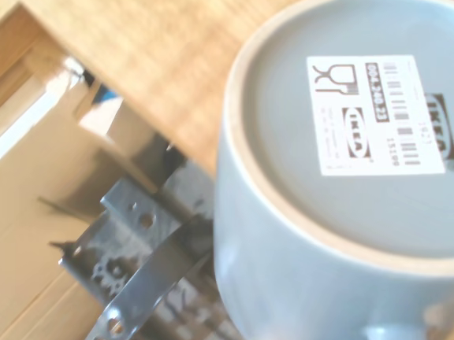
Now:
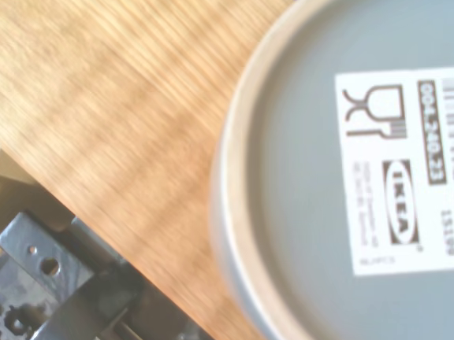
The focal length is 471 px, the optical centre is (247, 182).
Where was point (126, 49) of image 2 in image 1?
[227, 26]
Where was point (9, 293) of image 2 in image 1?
[107, 247]
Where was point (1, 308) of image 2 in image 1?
[100, 260]
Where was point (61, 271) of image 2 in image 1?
[156, 223]
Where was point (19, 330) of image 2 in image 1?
[118, 274]
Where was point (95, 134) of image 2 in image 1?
[205, 88]
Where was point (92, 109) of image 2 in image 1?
[202, 70]
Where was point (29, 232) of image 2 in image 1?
[129, 193]
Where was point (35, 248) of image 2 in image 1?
[135, 204]
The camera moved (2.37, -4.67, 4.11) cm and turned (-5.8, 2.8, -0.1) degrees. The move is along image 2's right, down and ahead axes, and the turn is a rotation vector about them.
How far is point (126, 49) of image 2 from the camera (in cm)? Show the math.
Same point in image 1: (227, 26)
Lens distortion: small
Corrected for the turn = (227, 26) rotated by (5.8, -2.8, 0.1) degrees = (203, -30)
Disparity in y = -30 − 49 = -79 px
Pixels from centre = -30 − 182 = -212 px
Depth = (focal length × move down − pixels from centre × move ahead) ÷ disparity = (471 × (-4.67) − (-212) × 4.11) ÷ (-79) = (-2199.57 − (-871.32)) ÷ (-79) = -1328.25 ÷ (-79) = 16.8 cm
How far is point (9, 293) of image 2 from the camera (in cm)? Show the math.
Same point in image 1: (107, 247)
Lens distortion: small
Corrected for the turn = (107, 247) rotated by (5.8, -2.8, 0.1) degrees = (83, 199)
Disparity in y = 199 − 293 = -94 px
Pixels from centre = 199 − 182 = 17 px
Depth = (focal length × move down − pixels from centre × move ahead) ÷ disparity = (471 × (-4.67) − 17 × 4.11) ÷ (-94) = (-2199.57 − 69.87) ÷ (-94) = -2269.44 ÷ (-94) = 24.1 cm
